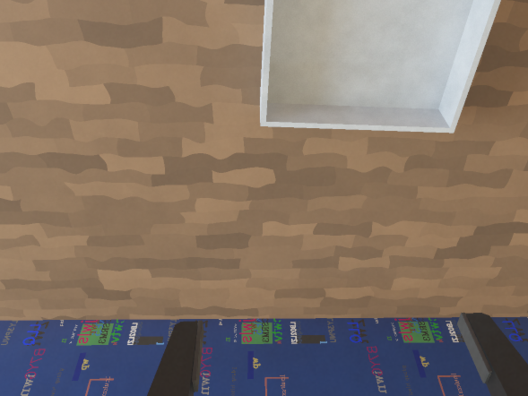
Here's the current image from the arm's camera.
The spot at column 445, row 201 lies ahead of the gripper tips, along the gripper axis, by 0.33 m.
Right now, the spot at column 219, row 44 is 0.32 m from the gripper tips.
The gripper's remaining advance to be level with the spot at column 294, row 244 is 0.33 m.
With the gripper as reference, the spot at column 445, row 201 sits to the right.
